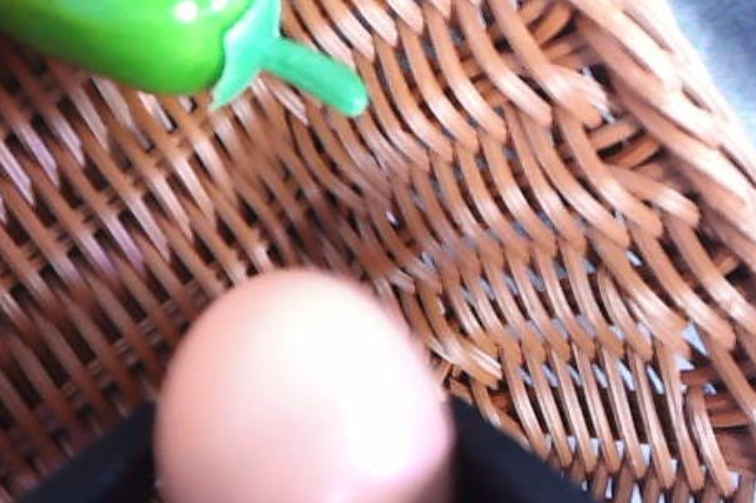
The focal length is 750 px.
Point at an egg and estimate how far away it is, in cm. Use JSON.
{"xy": [303, 428], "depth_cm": 9.0}
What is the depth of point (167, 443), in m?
0.097
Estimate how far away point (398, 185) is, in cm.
13.5
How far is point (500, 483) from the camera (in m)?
0.096
